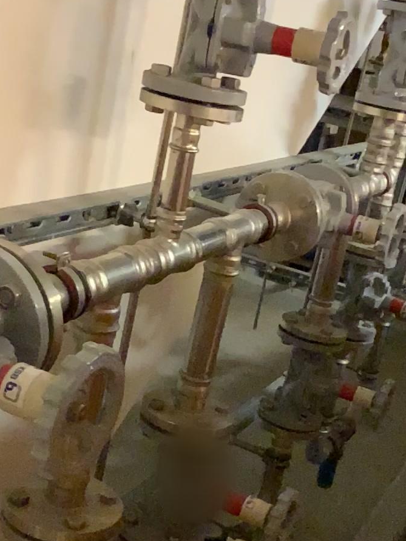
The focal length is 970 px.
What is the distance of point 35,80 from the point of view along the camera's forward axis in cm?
130

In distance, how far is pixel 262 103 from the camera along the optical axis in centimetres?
216

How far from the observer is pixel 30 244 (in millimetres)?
1200

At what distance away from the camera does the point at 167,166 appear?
1.57m

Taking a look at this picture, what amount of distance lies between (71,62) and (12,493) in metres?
0.63

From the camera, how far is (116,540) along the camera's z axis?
1.63 m

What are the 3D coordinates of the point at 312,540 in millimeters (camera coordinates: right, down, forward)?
(346, 847, 2994)

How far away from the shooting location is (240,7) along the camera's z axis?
124 centimetres

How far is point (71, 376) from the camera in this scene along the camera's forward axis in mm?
844

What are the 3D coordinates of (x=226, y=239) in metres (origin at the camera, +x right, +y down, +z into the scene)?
(0.04, -0.05, 1.52)

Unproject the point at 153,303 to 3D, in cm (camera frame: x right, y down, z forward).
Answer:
(-10, 6, 188)

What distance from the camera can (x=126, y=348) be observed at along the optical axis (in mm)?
1690

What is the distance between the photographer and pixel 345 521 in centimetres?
306
